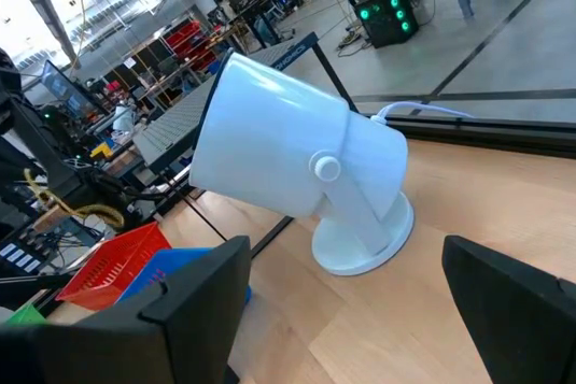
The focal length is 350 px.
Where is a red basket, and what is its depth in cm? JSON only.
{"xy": [84, 292], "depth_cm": 46.9}
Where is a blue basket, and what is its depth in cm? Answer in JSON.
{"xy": [170, 258], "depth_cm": 41.8}
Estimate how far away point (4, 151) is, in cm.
44.4
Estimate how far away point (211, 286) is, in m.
0.076
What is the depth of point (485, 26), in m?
2.464
